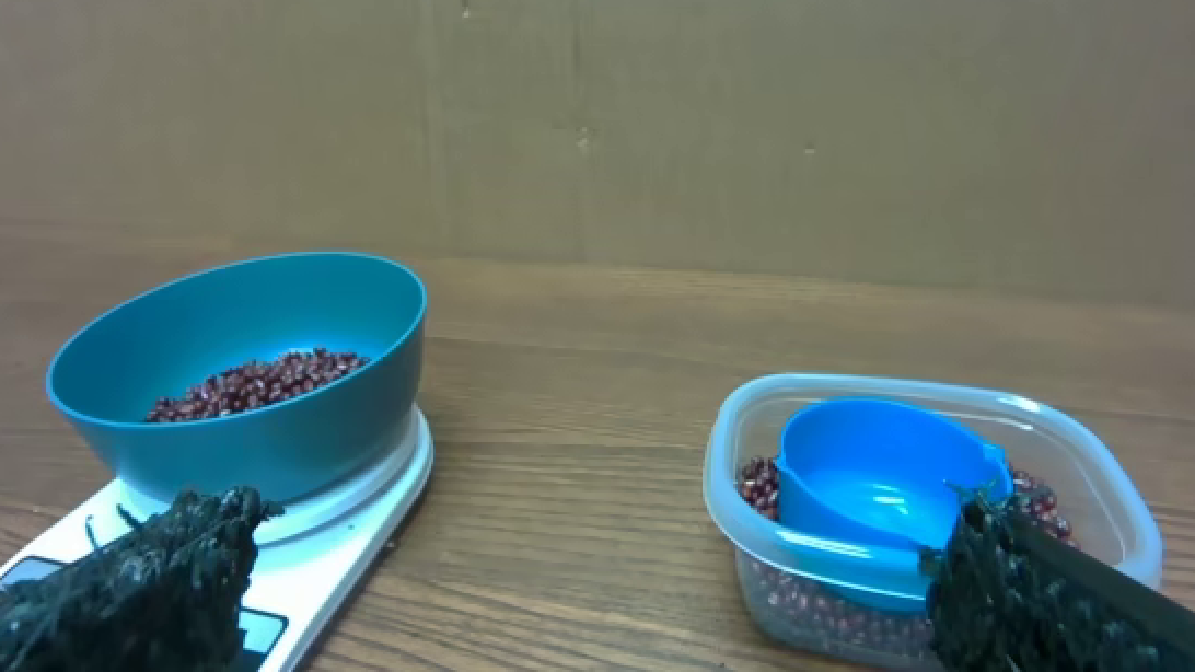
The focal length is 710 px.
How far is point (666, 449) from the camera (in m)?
0.411
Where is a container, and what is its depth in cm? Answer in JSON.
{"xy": [832, 598], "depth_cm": 25.5}
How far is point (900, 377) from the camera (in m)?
0.474
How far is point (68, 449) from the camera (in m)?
0.424
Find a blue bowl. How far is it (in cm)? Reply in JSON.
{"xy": [257, 309], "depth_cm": 41.5}
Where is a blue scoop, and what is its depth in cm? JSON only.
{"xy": [880, 460], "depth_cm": 32.2}
